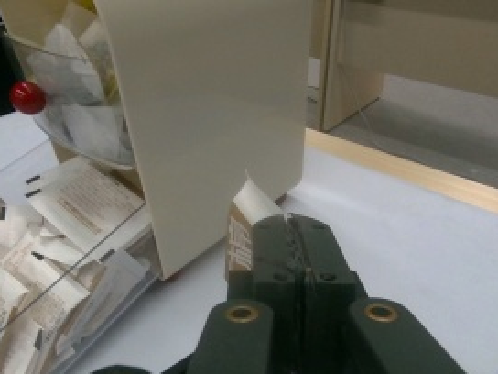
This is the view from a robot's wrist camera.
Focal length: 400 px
Please report the distance between the lens and the red knob at pixel [26, 96].
[A] 118 millimeters
[B] 376 millimeters
[C] 672 millimeters
[D] 210 millimeters
D
How far should the jaws open to grab the red knob at pixel [26, 96]? Use mm.
17 millimeters
